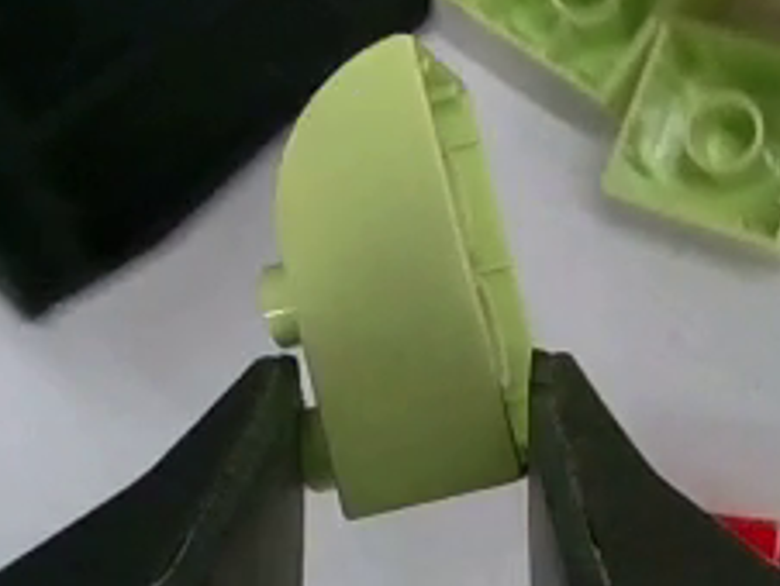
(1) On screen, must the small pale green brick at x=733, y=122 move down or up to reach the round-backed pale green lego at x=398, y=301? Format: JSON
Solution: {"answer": "down"}
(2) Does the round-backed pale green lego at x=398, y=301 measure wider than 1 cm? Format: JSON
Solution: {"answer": true}
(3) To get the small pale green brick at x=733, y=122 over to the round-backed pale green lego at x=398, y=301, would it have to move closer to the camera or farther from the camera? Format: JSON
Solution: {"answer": "closer"}
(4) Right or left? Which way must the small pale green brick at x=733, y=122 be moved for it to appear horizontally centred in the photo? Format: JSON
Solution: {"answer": "left"}
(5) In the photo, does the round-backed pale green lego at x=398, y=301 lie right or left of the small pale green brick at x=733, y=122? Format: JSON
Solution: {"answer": "left"}
